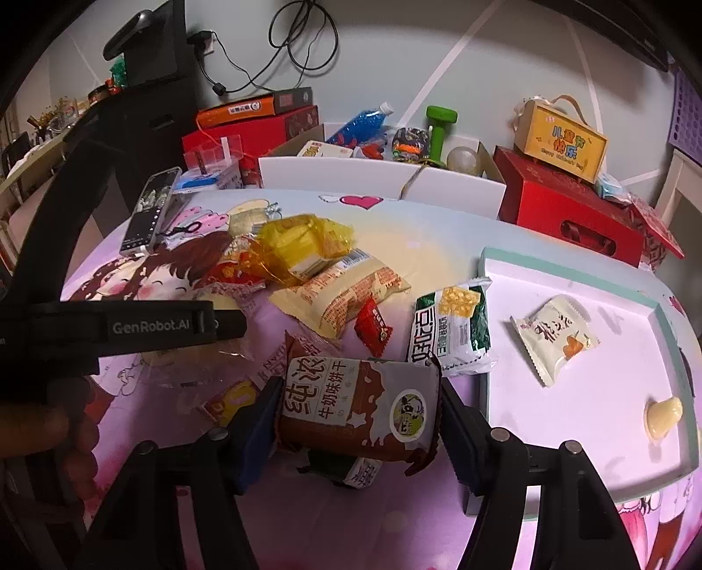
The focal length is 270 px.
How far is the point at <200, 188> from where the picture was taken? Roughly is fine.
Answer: Around 45 cm.
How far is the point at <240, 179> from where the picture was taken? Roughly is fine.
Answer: Around 53 cm.
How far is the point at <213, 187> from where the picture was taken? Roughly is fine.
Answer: Around 45 cm.
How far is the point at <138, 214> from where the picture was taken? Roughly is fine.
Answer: Around 31 cm.
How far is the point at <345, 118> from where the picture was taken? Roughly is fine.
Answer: Around 57 cm.
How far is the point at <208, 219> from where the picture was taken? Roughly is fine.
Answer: Around 33 cm.
